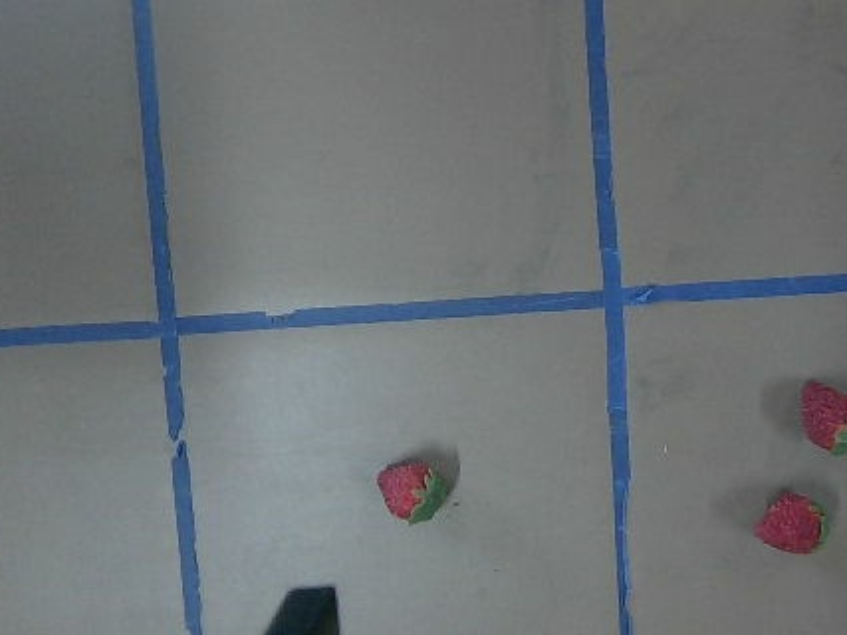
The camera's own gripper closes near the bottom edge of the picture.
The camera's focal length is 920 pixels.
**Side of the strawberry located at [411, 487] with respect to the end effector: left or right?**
Left.

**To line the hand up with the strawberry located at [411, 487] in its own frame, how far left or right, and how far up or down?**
85 millimetres left, 88 millimetres down.

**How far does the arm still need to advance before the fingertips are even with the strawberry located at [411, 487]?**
Approximately 315 millimetres.

